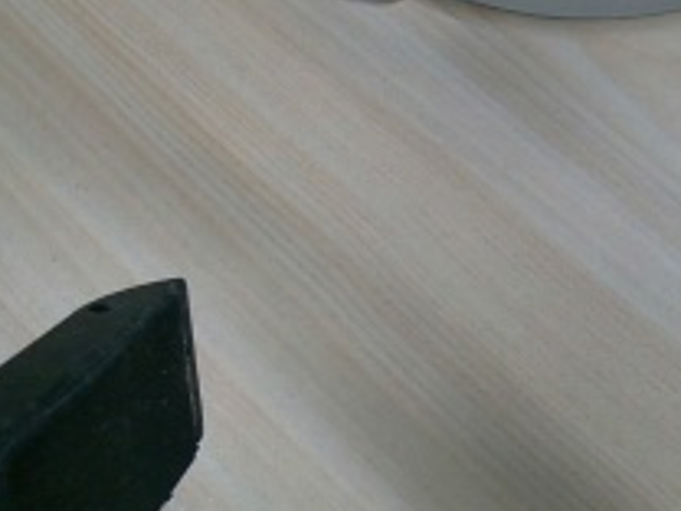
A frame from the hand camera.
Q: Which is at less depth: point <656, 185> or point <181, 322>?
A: Point <181, 322>
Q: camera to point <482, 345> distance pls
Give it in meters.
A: 0.174 m
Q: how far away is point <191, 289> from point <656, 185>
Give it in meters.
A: 0.125 m
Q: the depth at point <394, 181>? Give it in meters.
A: 0.192 m
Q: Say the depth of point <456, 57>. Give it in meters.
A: 0.200 m
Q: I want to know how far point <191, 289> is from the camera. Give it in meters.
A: 0.194 m
